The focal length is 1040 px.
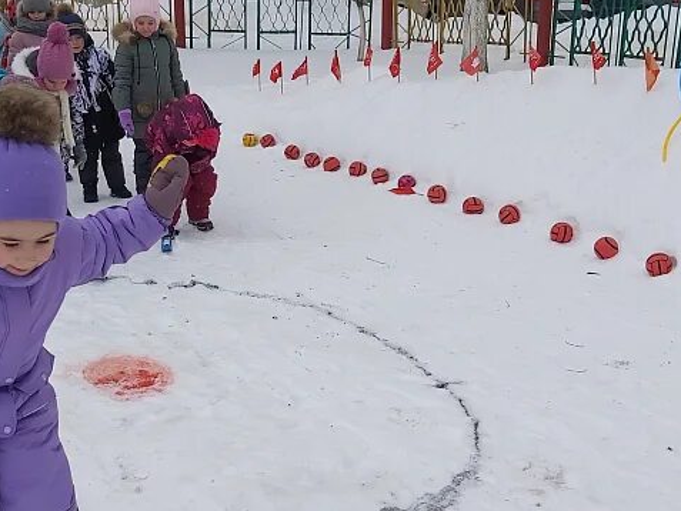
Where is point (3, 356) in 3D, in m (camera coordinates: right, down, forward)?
(-0.80, 0.24, 2.39)

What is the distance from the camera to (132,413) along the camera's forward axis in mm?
4202

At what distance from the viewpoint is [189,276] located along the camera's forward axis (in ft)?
19.8

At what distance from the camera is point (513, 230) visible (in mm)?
7047

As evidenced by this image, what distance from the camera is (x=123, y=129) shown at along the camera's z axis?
24.3ft

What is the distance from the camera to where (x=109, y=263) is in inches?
102

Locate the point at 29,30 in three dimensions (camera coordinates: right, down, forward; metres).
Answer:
(-1.98, -1.43, 6.52)

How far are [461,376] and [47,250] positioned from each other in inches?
111

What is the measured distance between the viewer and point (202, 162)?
667 cm

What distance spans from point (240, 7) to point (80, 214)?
487 inches

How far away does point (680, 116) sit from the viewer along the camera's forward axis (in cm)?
717

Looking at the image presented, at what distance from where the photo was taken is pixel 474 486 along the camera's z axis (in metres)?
3.79

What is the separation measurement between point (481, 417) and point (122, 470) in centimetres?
153

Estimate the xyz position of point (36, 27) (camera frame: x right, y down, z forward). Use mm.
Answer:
(-1936, -1444, 6530)

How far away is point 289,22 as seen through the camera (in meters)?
18.5
